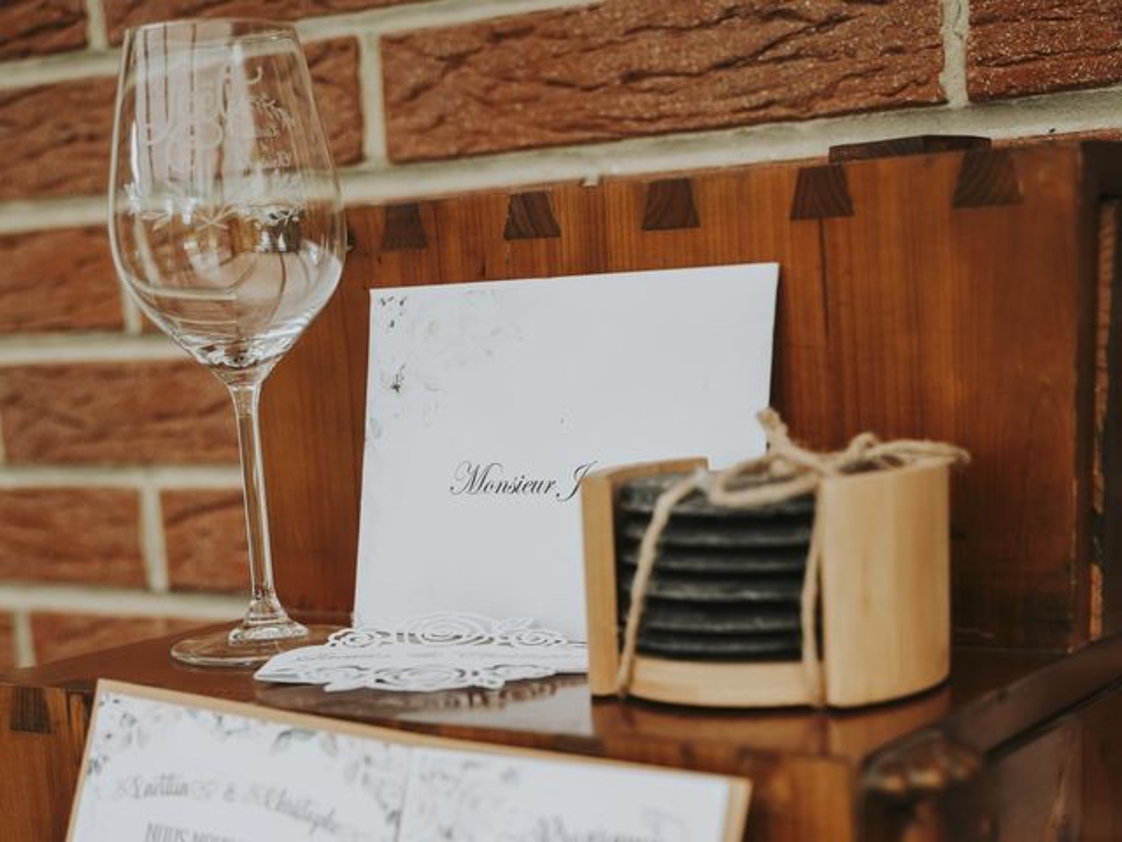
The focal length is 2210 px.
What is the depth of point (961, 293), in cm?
76.6
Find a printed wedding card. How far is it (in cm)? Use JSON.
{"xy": [539, 425], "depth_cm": 83.7}
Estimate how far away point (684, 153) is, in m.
0.967
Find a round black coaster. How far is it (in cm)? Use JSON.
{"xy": [723, 534], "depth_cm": 68.3}
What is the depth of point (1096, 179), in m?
0.752
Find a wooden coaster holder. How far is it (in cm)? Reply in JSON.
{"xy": [851, 597], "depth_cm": 67.2}
